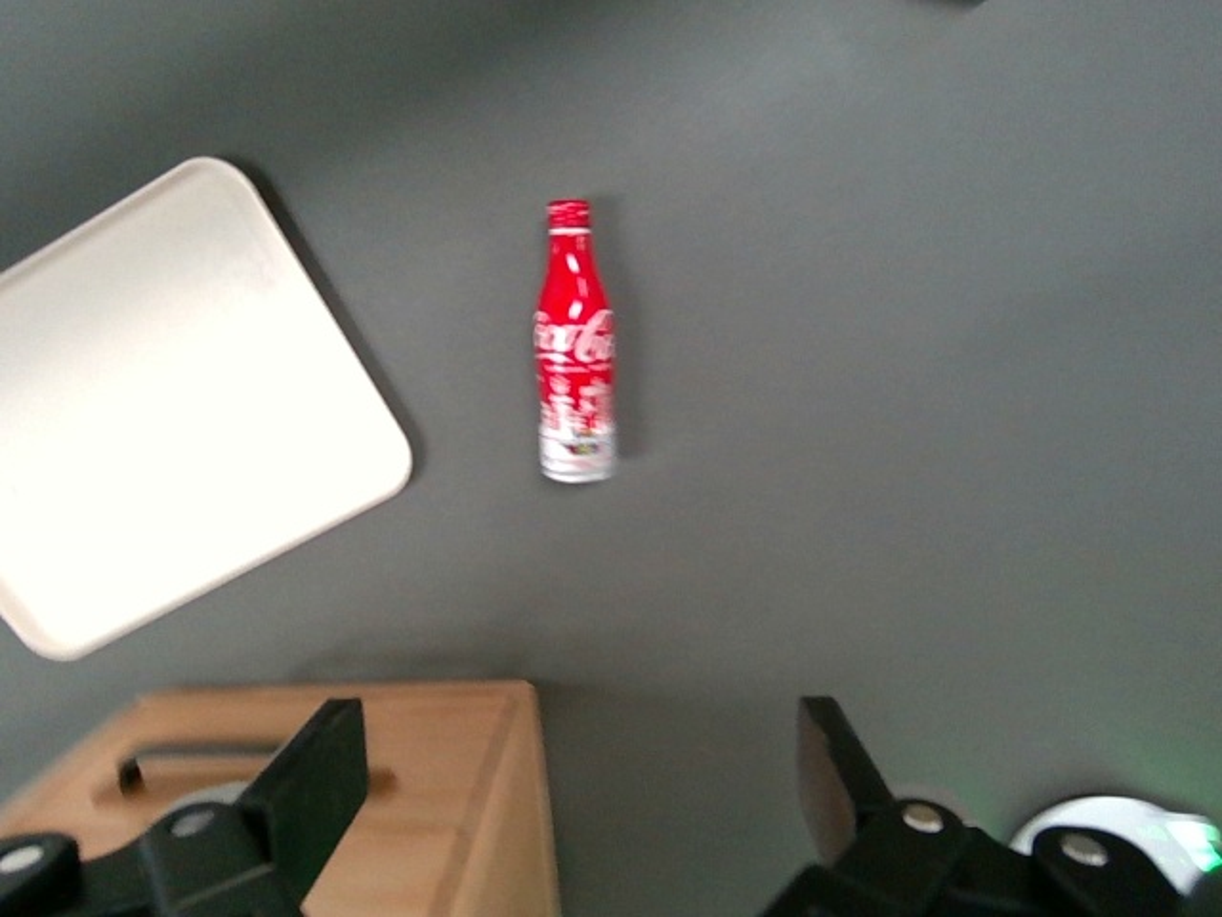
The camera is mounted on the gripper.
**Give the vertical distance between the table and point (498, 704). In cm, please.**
Its height is 3.4 centimeters.

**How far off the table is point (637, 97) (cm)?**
Its height is 0.0 centimeters.

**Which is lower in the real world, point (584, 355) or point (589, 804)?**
It's point (589, 804).

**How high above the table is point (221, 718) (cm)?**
It's 4.6 centimeters up.

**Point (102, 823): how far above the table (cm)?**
Its height is 16.1 centimeters.

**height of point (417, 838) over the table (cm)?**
It's 17.3 centimeters up.

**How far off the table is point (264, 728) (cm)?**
It's 6.2 centimeters up.

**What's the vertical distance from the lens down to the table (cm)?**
The camera is at 53.5 centimeters.

